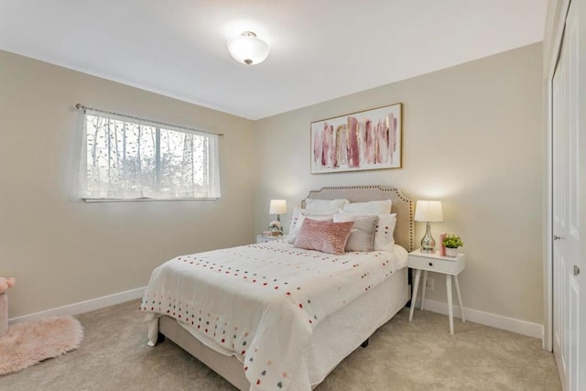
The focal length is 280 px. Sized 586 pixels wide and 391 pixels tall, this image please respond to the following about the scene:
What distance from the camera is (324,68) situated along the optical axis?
288 cm

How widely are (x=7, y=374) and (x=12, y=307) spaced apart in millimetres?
948

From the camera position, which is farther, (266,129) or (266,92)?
(266,129)

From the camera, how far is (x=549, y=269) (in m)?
2.11

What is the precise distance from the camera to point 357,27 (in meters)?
2.18

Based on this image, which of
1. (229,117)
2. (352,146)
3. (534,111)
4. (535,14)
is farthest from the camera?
(229,117)

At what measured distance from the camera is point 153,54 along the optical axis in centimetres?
259

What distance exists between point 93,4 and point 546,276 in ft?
12.9

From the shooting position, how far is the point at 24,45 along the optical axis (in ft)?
8.07

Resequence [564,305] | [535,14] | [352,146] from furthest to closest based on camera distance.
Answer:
[352,146]
[535,14]
[564,305]

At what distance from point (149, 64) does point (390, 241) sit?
9.87 ft

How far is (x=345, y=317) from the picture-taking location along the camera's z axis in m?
1.94

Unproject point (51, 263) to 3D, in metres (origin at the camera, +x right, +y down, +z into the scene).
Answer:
(-2.40, 0.67, 2.76)

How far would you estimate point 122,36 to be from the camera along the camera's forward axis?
7.55 ft

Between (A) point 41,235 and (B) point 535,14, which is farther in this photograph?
(A) point 41,235

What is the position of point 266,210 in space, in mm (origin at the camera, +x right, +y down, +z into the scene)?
(-435, 244, 4633)

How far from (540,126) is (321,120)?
2307 millimetres

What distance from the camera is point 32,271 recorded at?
265cm

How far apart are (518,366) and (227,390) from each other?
2019mm

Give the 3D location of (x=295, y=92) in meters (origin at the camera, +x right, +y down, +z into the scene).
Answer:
(0.03, -1.31, 3.54)

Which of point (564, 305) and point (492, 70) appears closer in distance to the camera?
point (564, 305)

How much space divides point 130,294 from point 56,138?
186cm

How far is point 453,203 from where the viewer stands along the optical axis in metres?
2.82
